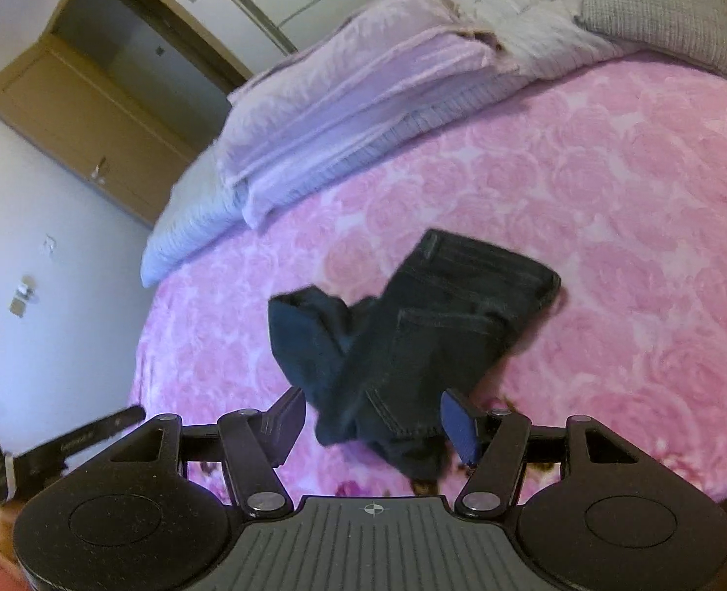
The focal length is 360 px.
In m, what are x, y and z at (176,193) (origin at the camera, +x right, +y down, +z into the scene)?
(-0.717, -0.393, 1.236)

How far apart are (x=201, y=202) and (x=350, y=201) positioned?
1.854 ft

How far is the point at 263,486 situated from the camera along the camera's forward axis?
61 millimetres

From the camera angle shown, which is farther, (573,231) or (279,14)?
(279,14)

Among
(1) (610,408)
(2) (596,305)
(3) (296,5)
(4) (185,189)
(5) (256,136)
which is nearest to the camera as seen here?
(1) (610,408)

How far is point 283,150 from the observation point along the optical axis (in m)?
0.872

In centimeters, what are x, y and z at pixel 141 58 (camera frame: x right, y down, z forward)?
(-150.8, -161.1, 173.8)

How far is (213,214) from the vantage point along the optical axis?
104.6 centimetres

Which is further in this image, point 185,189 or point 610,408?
point 185,189

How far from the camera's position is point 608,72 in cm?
54.4

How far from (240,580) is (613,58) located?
0.938 metres

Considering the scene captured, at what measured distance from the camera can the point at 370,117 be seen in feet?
2.519

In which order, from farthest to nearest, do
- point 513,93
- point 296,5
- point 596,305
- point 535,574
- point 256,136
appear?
point 296,5, point 256,136, point 513,93, point 596,305, point 535,574

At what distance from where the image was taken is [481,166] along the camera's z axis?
2.068ft

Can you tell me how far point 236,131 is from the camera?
0.855m

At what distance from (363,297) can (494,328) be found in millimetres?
268

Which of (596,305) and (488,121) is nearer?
(596,305)

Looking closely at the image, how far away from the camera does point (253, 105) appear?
2.656ft

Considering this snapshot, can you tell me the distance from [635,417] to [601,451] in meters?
0.358

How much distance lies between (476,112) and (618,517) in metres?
0.821

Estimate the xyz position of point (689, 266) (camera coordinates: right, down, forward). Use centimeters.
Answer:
(43.0, -4.5, 33.8)

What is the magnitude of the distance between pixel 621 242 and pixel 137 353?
1320 mm

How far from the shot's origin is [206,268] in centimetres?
105.8
